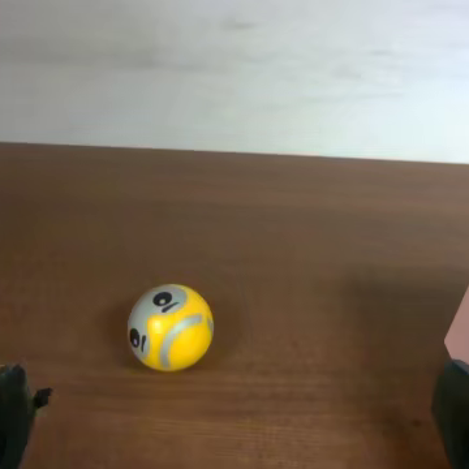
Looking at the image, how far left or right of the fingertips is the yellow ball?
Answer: left by 43mm
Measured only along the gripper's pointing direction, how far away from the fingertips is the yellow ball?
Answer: 152mm
